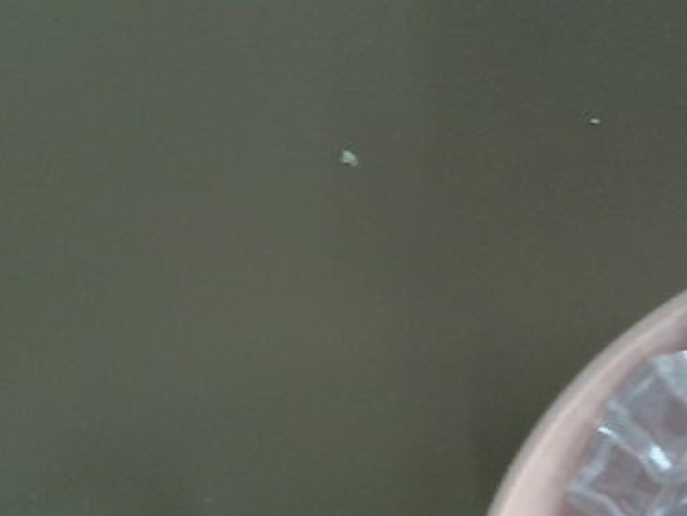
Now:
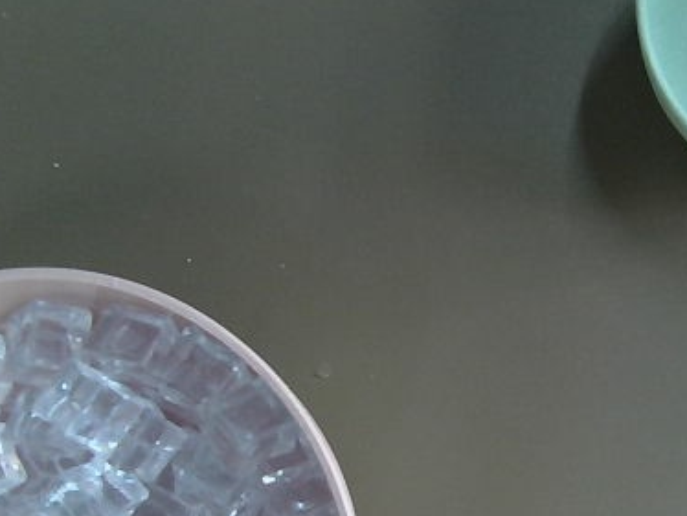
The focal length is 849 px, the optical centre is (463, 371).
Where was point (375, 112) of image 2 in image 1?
out of view
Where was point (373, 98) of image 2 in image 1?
out of view
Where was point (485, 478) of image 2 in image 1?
out of view
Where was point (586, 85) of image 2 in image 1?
out of view
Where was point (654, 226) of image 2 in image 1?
out of view
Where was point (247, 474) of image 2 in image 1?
out of view
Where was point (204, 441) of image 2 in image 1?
out of view
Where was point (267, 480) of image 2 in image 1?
out of view
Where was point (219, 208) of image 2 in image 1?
out of view
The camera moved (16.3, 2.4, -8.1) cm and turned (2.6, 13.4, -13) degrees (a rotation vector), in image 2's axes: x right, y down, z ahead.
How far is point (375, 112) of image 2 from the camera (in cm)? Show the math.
Same point in image 1: out of view, so can't triangulate
Depth by eye: about 34.6 cm
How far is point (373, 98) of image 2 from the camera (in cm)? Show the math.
Same point in image 1: out of view, so can't triangulate
Depth by eye: about 34.6 cm
